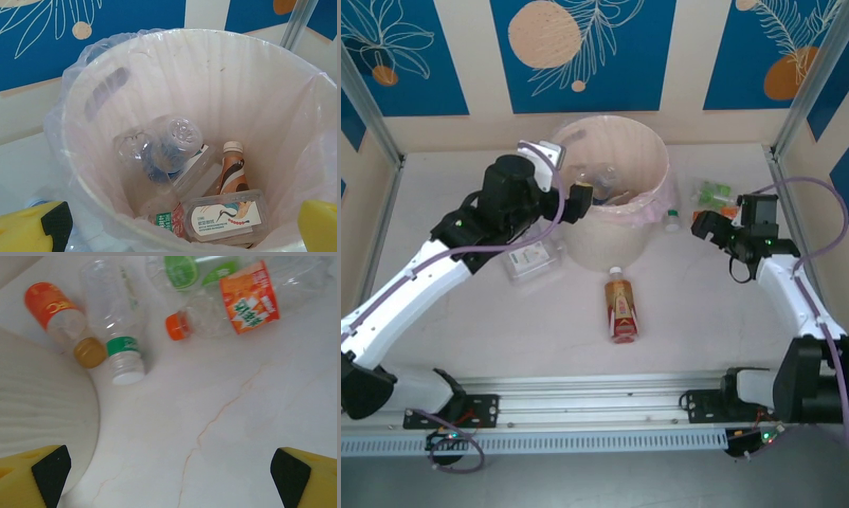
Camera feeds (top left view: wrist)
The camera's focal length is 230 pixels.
remaining stroke from the gripper tips to the white-capped bottle at (231, 169): 8.9 inches
the white-capped bottle at (231, 169) lateral side relative to the gripper: right
